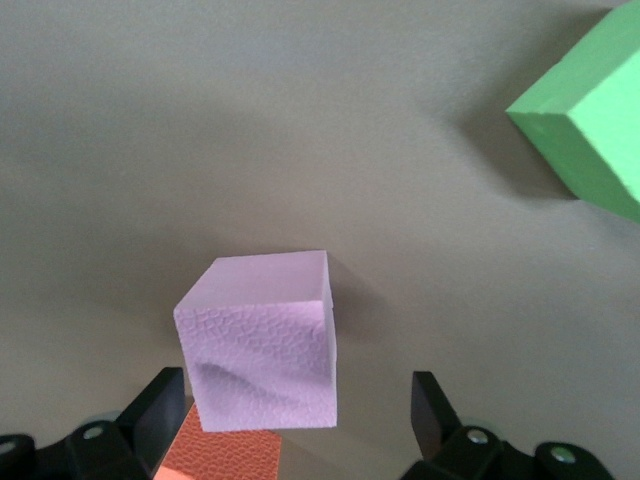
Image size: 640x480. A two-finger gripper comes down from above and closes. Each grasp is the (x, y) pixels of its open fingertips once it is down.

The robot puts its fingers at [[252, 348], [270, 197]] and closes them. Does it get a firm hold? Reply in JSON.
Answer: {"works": false, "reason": "finger_hits_object"}

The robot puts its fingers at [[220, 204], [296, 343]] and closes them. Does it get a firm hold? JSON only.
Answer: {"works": false, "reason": "finger_hits_object"}

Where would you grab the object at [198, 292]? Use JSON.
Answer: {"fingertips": [[183, 281], [358, 358]]}

